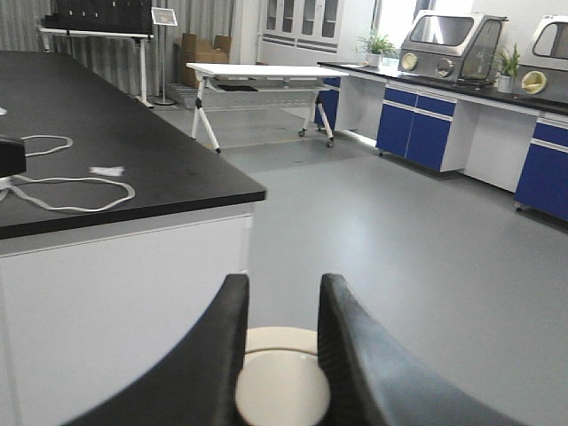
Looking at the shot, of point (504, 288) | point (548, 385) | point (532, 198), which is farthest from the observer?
point (532, 198)

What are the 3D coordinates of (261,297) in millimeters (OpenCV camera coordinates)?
(-93, 444, 1934)

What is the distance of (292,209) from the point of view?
291.6cm

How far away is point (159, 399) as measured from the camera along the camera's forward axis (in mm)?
66

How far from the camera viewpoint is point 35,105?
61.61 inches

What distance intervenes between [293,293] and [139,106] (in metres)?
1.036

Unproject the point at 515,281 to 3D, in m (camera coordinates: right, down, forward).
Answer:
(1.188, 0.432, 2.253)

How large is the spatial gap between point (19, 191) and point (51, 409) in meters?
0.472

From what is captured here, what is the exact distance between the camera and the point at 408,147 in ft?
13.045

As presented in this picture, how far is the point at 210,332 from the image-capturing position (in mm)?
85

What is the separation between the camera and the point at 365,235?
8.592ft

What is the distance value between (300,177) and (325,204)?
0.581 m

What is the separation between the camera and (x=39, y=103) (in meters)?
1.601

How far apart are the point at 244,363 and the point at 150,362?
106.0 centimetres

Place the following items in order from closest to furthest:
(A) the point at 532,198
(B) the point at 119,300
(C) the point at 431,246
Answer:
(B) the point at 119,300 < (C) the point at 431,246 < (A) the point at 532,198

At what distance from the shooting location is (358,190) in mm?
3347

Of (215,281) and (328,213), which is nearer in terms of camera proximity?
(215,281)

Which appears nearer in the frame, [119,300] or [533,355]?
[119,300]

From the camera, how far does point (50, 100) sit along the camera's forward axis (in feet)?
5.485

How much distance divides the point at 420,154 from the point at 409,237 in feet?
4.728

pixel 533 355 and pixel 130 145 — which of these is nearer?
pixel 130 145

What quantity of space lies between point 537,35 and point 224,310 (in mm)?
3708

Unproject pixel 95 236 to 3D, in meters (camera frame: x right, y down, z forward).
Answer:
(-0.363, 0.077, 0.859)
